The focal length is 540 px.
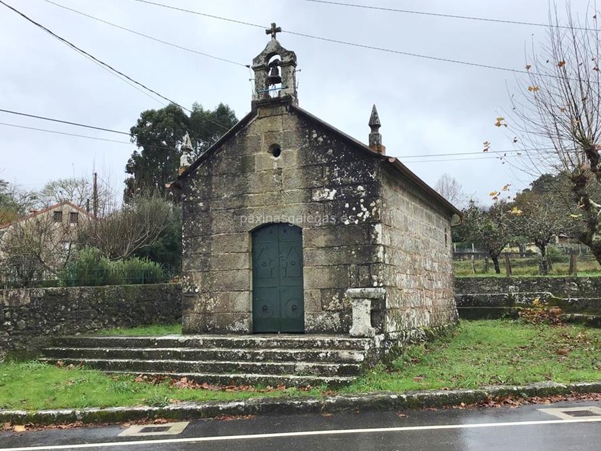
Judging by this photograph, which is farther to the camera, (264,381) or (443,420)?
(264,381)

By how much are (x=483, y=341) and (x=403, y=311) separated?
2.91 metres

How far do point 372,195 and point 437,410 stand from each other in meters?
4.14

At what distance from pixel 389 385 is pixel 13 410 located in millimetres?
5276

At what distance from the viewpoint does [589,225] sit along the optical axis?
36.4 ft

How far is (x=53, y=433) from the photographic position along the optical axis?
676 cm

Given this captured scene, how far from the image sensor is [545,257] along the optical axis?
27.6 meters

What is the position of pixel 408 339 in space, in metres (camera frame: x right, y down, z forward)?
(2.14, 2.25, 10.70)

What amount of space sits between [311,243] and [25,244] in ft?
47.7

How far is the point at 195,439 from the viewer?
599 centimetres

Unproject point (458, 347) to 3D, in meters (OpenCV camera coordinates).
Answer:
(3.38, 2.61, 11.53)

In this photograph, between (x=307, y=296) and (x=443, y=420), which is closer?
(x=443, y=420)

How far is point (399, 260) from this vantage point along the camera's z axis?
1086 cm

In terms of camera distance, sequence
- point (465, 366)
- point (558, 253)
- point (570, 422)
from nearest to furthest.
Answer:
1. point (570, 422)
2. point (465, 366)
3. point (558, 253)

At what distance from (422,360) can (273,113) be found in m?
5.61

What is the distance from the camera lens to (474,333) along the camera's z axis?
45.3ft

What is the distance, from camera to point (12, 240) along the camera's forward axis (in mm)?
21287

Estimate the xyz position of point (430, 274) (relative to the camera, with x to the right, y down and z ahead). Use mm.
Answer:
(3212, 1197, 13276)

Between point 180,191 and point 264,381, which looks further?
point 180,191

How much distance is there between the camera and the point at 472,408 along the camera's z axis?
278 inches

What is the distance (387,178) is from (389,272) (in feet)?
5.98

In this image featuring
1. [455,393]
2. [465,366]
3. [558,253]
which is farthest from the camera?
[558,253]

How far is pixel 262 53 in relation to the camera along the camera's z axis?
37.2ft
